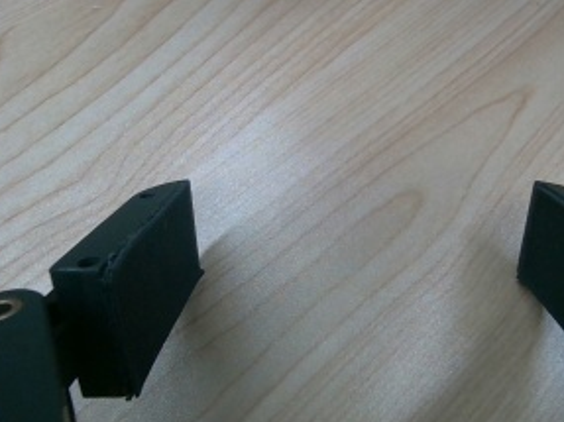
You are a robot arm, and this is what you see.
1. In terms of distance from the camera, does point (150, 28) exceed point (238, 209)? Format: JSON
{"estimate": true}
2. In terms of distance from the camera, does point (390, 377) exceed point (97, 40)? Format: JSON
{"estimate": false}
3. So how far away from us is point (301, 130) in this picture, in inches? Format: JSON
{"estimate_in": 4.9}
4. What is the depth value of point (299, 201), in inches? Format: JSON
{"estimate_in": 4.5}
